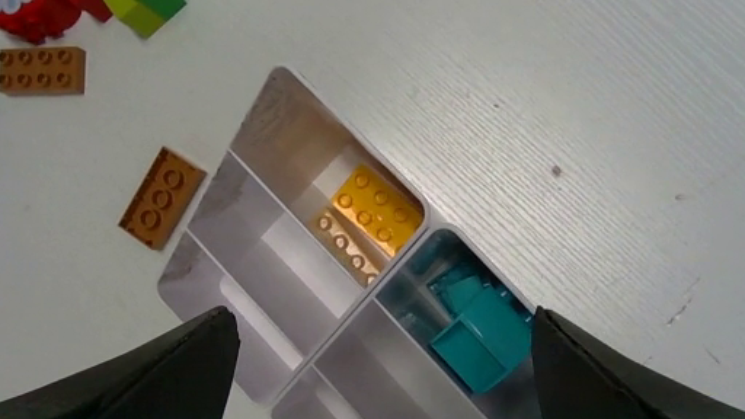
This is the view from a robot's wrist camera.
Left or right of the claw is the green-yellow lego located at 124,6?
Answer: Left for the green-yellow lego located at 124,6.
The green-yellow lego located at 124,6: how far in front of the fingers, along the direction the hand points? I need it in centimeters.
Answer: 27.7 cm in the pointing direction.
